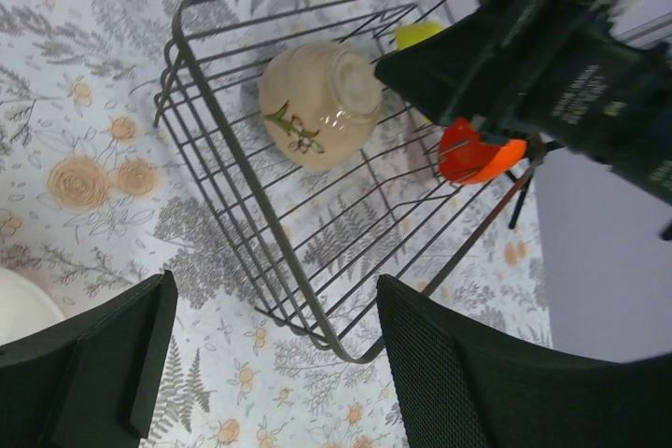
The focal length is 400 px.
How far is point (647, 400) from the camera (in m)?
0.043
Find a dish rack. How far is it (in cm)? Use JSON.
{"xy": [339, 226], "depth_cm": 42.2}
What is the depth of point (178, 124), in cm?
33.7
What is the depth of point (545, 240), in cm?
74.2
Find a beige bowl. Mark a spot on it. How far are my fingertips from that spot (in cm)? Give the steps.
Where the fingertips would meet: at (273, 279), depth ≈ 14.9 cm
Beige bowl: at (319, 95), depth ≈ 32.4 cm
Forward = object depth - fingertip depth = 32.4 - 14.9 = 17.5 cm
Right of the fingertips ≈ 3.5 cm
Down from the fingertips ≈ -12.6 cm
Total distance = √(forward² + right² + down²) = √(17.5² + 3.5² + (-12.6)²) = 21.8 cm
